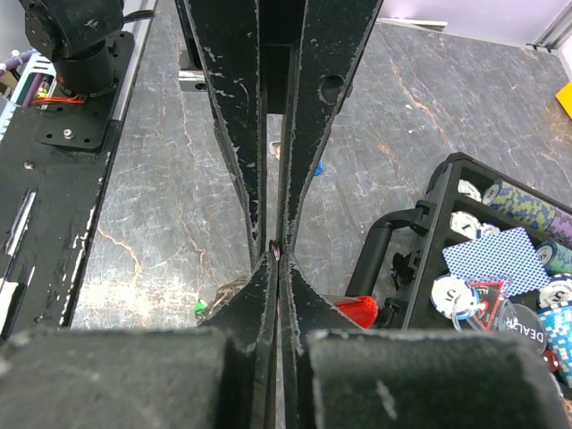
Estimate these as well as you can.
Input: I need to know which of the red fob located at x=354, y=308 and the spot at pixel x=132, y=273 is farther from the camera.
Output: The spot at pixel x=132, y=273
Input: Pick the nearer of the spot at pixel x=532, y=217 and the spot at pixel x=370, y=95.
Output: The spot at pixel x=532, y=217
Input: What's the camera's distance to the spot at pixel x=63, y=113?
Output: 44.0 centimeters
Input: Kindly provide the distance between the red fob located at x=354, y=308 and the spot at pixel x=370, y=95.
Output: 44.0 centimeters
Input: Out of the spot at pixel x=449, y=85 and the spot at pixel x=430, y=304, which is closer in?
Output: The spot at pixel x=430, y=304
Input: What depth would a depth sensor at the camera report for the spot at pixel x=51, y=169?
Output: 41.5 centimeters
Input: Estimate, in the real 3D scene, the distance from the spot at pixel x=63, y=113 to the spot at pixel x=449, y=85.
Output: 54.4 centimeters
